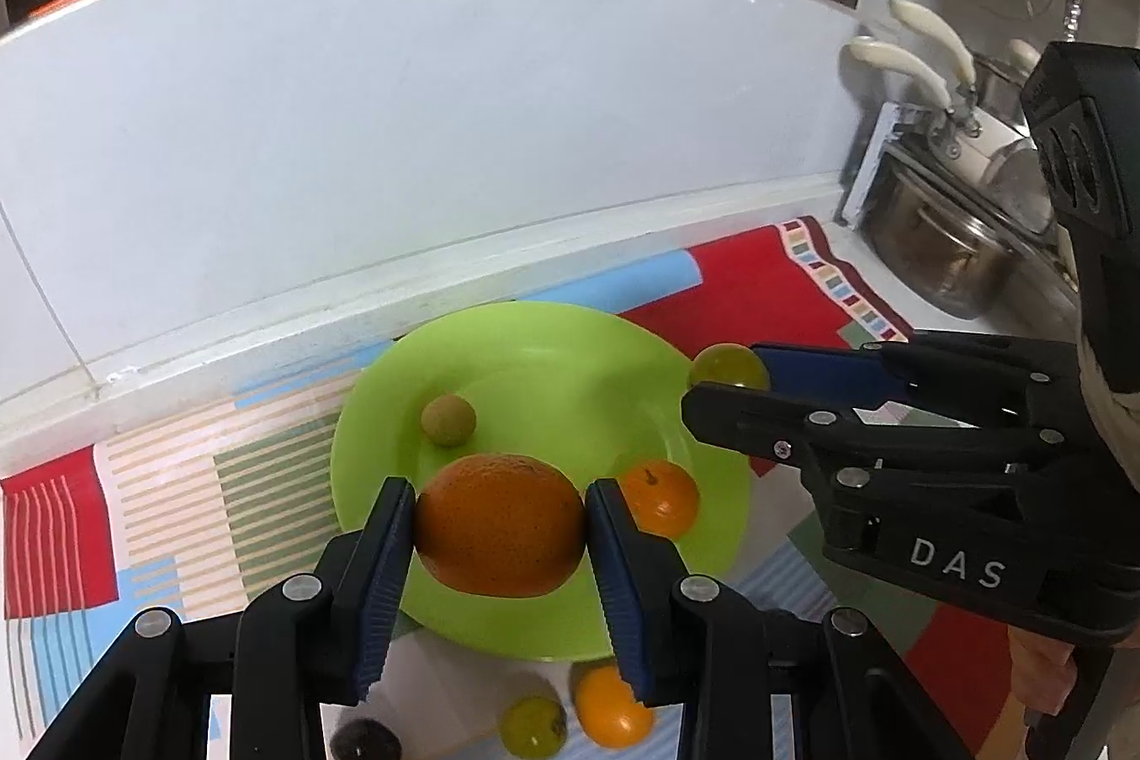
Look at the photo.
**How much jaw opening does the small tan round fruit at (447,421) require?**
About 28 millimetres across.

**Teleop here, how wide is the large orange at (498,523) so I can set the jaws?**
Around 38 millimetres across.

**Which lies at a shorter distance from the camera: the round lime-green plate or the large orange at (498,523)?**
The large orange is nearer the lens.

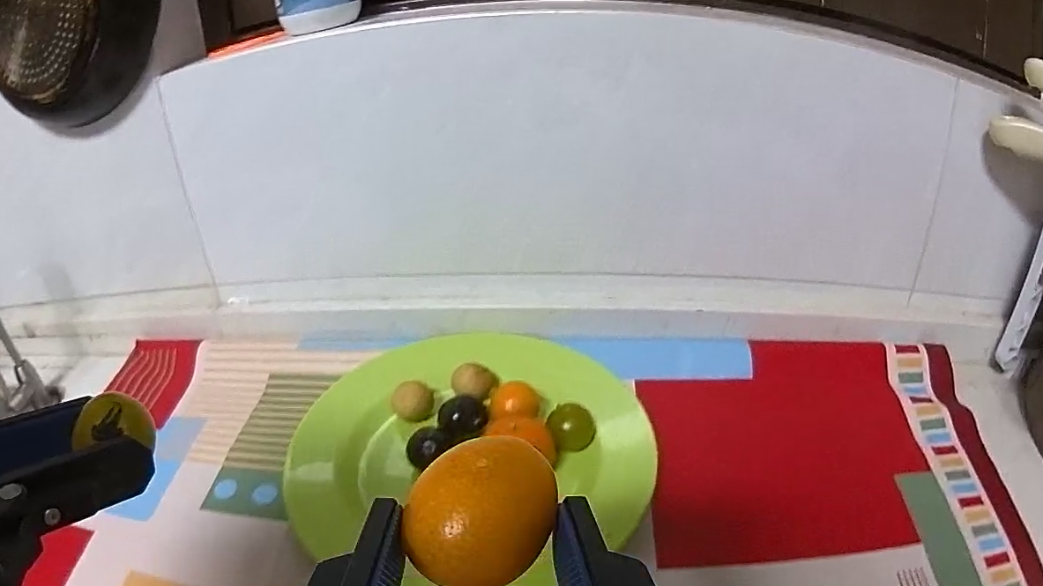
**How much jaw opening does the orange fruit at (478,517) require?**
About 35 millimetres across.

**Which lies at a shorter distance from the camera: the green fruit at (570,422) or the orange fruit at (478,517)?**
The orange fruit is nearer the lens.

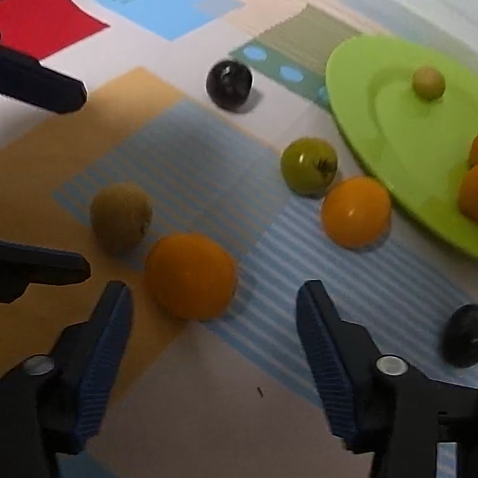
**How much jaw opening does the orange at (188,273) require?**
About 34 millimetres across.

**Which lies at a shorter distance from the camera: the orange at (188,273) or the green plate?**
The orange is nearer the lens.

